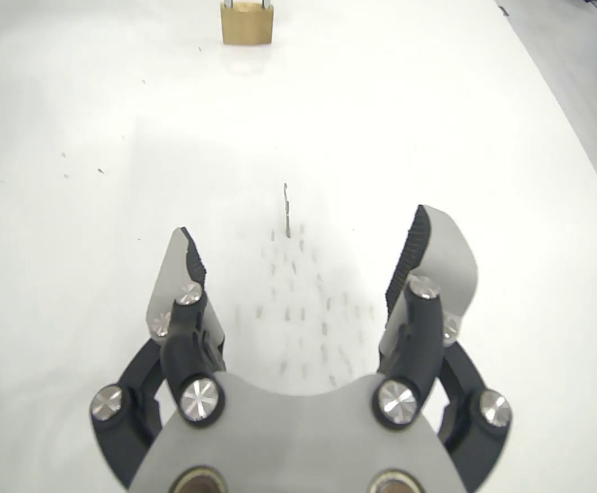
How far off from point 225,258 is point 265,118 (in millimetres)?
121

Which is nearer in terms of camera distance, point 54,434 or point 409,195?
point 54,434

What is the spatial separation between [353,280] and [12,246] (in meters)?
0.224

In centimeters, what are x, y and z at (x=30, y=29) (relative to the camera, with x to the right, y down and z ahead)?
(-25.0, -19.9, 19.7)

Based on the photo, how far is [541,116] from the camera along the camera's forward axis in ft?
0.923

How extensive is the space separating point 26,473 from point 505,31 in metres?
0.622

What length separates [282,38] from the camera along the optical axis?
241 mm

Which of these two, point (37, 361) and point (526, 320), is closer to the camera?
point (37, 361)

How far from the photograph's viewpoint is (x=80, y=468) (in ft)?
0.432

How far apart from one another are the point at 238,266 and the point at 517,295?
0.214 meters

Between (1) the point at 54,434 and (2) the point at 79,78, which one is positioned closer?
(1) the point at 54,434

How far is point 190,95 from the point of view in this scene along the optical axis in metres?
0.205

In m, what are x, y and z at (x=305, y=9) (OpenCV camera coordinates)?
(0.009, -0.256, 0.258)

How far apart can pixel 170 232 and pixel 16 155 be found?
0.133 metres

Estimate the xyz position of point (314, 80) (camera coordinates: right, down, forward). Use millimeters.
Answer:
(16, -153, 232)

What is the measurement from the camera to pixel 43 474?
0.417 feet

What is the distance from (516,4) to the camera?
1811 millimetres

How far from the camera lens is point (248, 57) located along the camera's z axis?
0.226 metres

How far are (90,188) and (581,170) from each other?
0.460 meters

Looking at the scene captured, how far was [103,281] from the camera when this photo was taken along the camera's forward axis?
0.158m

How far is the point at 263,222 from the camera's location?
18.6 cm
